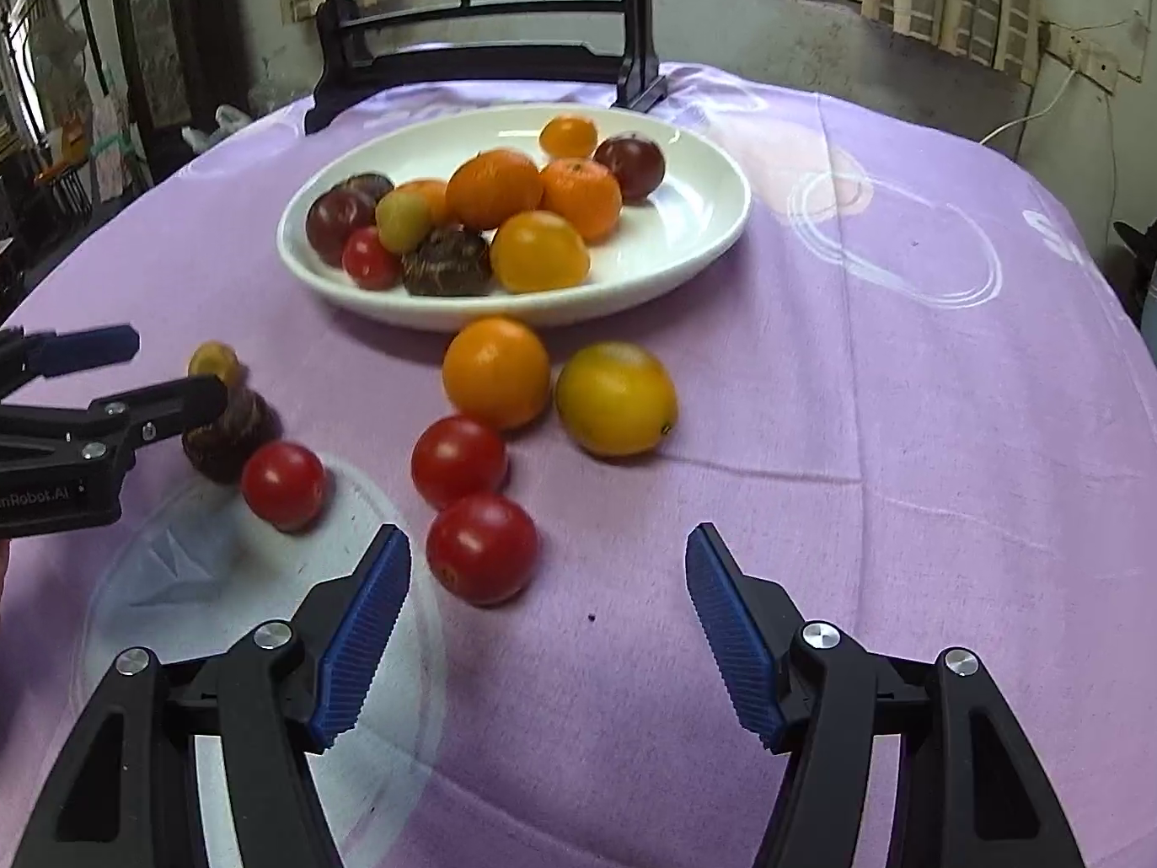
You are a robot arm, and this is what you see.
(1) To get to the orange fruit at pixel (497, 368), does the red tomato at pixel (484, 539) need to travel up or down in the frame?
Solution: up
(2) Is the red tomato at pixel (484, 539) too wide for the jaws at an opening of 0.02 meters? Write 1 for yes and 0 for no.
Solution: 1
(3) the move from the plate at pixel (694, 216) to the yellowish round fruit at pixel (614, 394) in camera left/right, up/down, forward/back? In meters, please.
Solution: 0.058 meters left; 0.097 meters down; 0.101 meters back
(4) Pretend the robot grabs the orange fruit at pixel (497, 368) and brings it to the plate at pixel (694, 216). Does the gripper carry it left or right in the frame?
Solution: right
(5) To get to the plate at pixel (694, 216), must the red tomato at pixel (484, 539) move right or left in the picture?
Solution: right
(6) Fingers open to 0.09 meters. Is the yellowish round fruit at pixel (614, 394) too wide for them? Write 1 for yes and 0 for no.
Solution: 0
